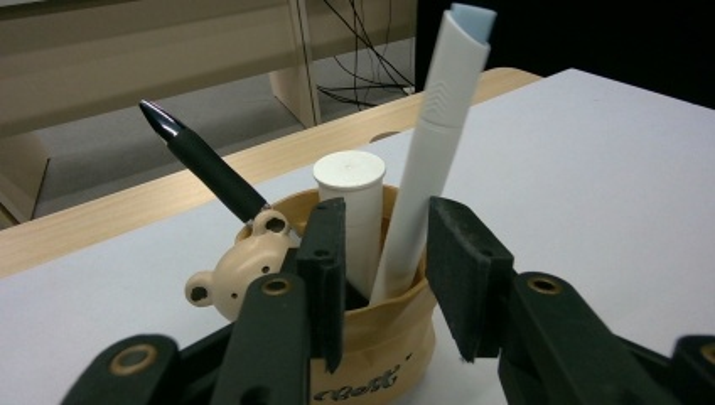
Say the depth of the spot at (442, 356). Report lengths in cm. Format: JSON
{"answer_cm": 17.9}

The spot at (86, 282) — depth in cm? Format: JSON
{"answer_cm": 23.1}

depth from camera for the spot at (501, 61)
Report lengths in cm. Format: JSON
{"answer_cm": 115.7}

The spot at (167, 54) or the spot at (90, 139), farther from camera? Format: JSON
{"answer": "spot at (90, 139)"}

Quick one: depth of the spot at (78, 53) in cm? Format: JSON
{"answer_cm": 121.3}

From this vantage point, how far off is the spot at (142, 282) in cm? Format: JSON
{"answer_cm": 22.8}

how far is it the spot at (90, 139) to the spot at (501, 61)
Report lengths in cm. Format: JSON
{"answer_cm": 206.2}

